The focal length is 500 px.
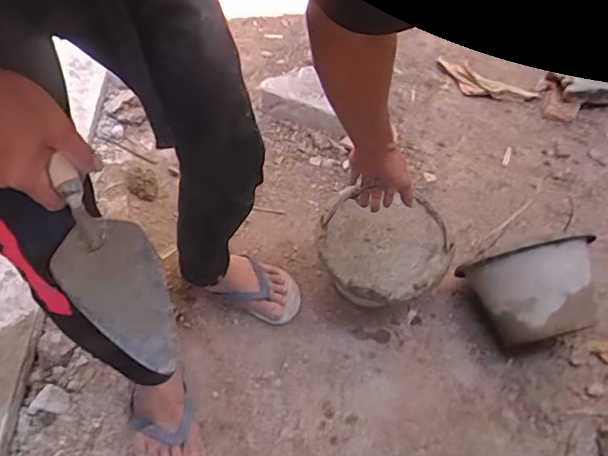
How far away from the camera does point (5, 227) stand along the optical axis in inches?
18.83

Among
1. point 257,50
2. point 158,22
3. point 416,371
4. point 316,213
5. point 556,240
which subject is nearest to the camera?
point 158,22

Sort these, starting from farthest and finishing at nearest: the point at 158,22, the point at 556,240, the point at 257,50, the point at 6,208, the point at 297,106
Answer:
1. the point at 257,50
2. the point at 297,106
3. the point at 556,240
4. the point at 158,22
5. the point at 6,208

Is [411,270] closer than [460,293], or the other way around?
[411,270]

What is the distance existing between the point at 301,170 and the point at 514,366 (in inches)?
25.67

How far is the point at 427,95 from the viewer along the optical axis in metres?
1.440

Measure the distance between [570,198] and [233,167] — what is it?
971mm

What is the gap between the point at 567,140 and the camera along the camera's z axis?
4.431 ft

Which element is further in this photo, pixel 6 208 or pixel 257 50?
pixel 257 50

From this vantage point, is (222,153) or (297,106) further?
(297,106)

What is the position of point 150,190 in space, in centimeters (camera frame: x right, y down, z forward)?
(-35.8, -8.7, 116.5)

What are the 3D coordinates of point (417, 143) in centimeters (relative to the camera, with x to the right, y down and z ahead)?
(30.1, -22.5, 132.6)

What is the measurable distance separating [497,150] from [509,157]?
0.035m

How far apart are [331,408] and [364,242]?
316 mm

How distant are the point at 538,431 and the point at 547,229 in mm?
464

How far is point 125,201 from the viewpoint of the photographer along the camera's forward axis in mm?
1155

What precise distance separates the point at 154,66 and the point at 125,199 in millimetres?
661

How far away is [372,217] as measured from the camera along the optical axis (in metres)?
0.996

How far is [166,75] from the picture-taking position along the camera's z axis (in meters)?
0.563

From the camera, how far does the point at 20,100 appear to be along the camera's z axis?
42.0 cm

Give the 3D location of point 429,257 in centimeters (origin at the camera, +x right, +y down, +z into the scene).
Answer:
(23.2, 5.4, 92.3)

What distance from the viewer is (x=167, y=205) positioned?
3.819ft

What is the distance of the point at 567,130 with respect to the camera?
1.363 metres
